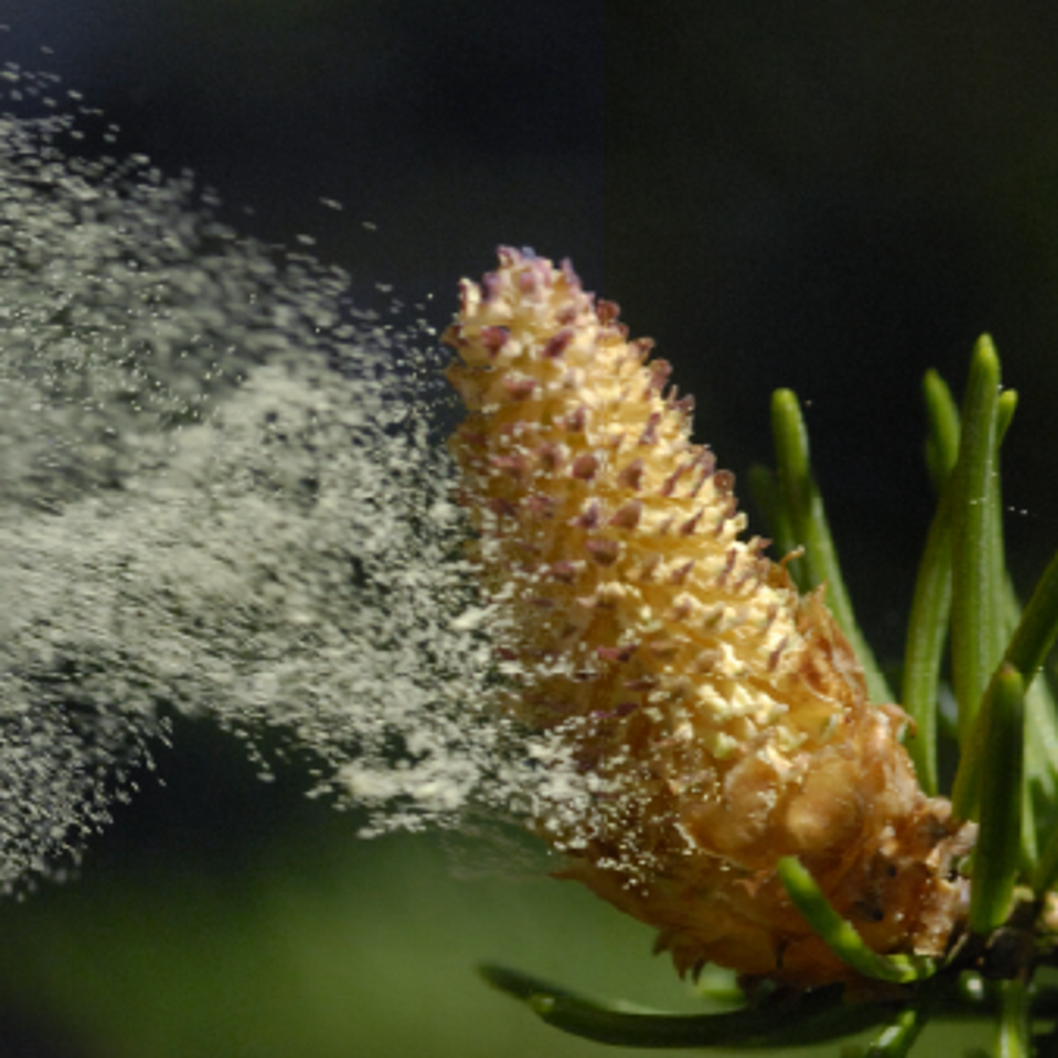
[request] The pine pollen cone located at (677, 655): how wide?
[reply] 0.9cm
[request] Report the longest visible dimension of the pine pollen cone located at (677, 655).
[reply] 2.4cm
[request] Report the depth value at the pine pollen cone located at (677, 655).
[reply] 6.0cm
